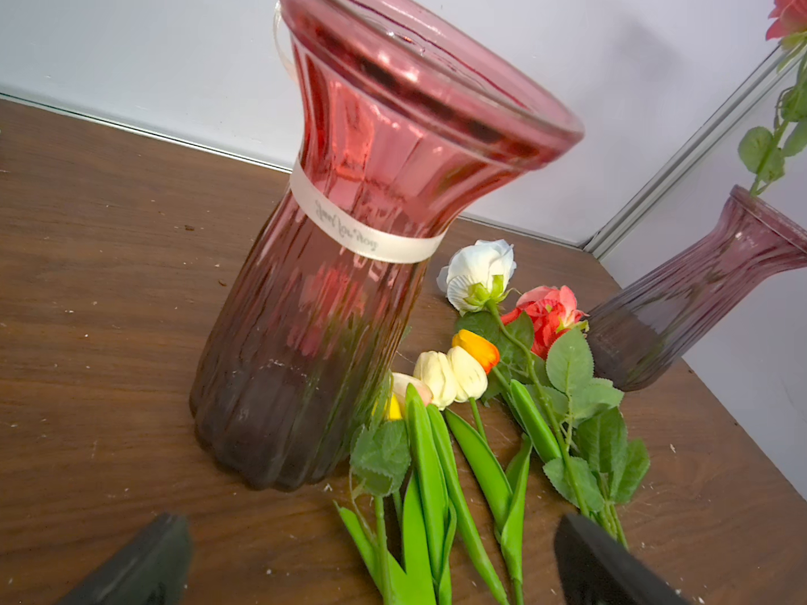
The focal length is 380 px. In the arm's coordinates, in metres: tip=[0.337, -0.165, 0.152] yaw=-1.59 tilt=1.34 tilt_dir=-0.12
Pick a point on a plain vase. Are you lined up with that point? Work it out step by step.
Plain vase: at (657, 317)
Going straight down, the gripper lands: below the image
Offset right in the image: about 0.361 m
Offset up in the image: about 0.266 m
Image right, in the arm's axes = (cos(yaw), sin(yaw)) = (cos(-1.59), sin(-1.59)) = (-0.019, -1.000)
Image up, in the arm's axes = (-sin(yaw), cos(yaw)) = (1.000, -0.019)
Move = offset right * image right + offset up * image up = 0.361 * (-0.019, -1.000) + 0.266 * (1.000, -0.019) = (0.259, -0.366) m
Goal = tip + move = (0.337, -0.165) + (0.259, -0.366) = (0.596, -0.531) m
Length of the move = sqrt(0.259^2 + (-0.366)^2) = 0.448 m
Lined up (within 0.02 m)? 0.448 >= 0.02, so no
